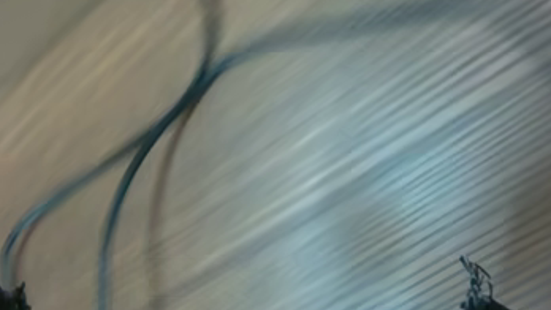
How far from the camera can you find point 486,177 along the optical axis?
21.9 cm

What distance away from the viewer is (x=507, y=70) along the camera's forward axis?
21.8 centimetres

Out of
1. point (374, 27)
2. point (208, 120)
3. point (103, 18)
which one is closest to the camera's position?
point (374, 27)

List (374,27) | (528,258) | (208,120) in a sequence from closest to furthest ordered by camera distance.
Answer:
(528,258), (374,27), (208,120)

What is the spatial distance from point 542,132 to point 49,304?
0.887 feet

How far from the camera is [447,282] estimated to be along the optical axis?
0.222 metres

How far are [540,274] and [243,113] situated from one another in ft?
0.483

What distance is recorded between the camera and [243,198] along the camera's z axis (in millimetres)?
256

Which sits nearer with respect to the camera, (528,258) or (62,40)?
(528,258)

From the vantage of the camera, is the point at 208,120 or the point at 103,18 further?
the point at 103,18

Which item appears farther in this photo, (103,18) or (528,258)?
(103,18)

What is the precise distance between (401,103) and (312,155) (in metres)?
0.047

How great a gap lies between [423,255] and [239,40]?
13.5cm

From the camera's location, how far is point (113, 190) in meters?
0.283

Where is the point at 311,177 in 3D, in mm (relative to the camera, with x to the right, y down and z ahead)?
(16, 11, 245)

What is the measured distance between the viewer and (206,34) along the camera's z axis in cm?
26.7

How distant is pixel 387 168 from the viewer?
9.16 inches

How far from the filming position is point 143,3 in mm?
282

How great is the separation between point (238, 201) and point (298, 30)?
8.9 centimetres

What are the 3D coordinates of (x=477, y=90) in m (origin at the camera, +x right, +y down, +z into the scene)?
(0.085, -0.027, 0.222)

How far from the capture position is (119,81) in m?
0.285

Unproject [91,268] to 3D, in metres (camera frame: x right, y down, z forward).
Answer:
(-0.104, 0.064, 0.286)

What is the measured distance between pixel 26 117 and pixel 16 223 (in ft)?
0.215
